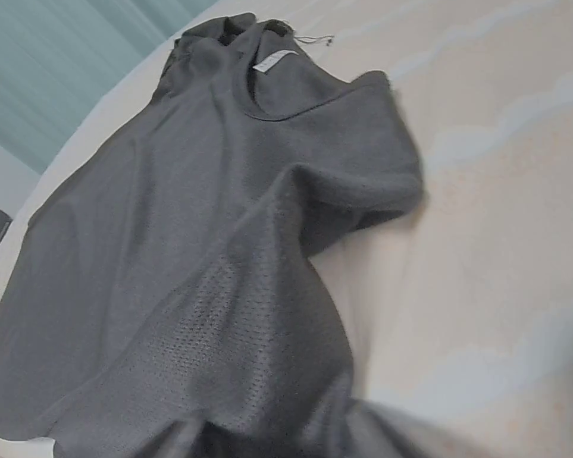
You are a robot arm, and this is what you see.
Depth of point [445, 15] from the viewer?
0.17 meters

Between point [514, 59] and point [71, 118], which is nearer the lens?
point [514, 59]

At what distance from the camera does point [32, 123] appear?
1.73 meters

